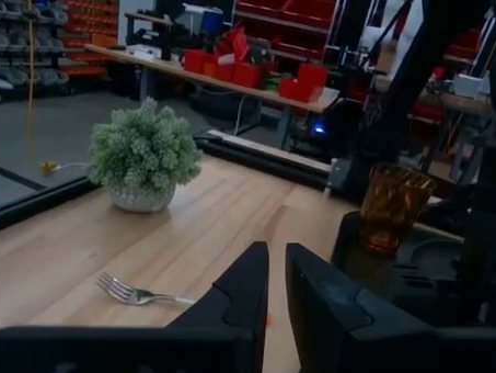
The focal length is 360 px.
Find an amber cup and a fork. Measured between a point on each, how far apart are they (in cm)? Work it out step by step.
Amber cup: at (401, 188), depth: about 47.6 cm
Fork: at (135, 296), depth: about 35.3 cm
Gap in the image plane: about 33.8 cm
Depth gap = 47.6 - 35.3 = 12.3 cm
Straight-line distance = sqrt(gap in the image plane^2 + depth gap^2) = sqrt(33.8^2 + 12.3^2) = 36.0 cm
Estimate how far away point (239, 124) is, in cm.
313.0
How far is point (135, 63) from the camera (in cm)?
265.8
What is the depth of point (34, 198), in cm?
45.1
